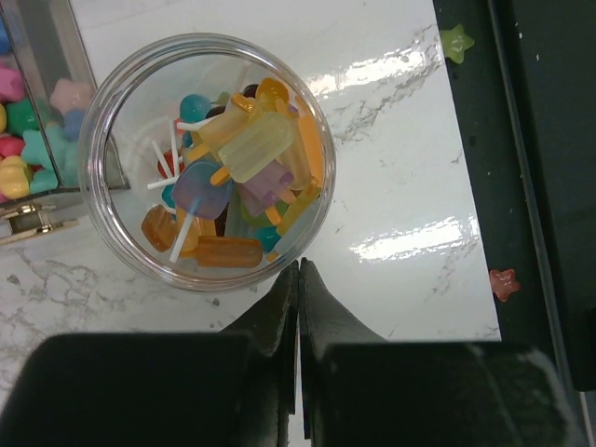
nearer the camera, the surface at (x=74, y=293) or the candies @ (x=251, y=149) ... The candies @ (x=251, y=149)
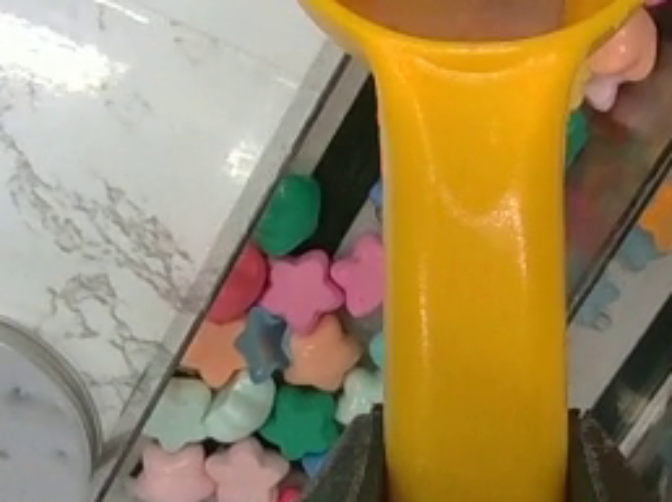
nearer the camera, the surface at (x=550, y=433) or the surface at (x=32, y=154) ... The surface at (x=550, y=433)
